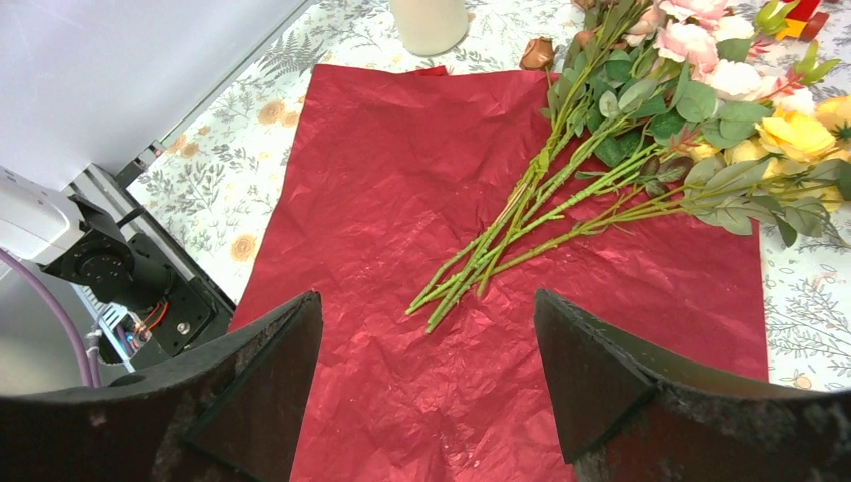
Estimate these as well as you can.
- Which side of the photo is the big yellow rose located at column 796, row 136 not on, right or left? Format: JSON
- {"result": "left"}
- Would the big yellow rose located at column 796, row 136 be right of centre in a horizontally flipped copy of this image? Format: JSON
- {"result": "no"}
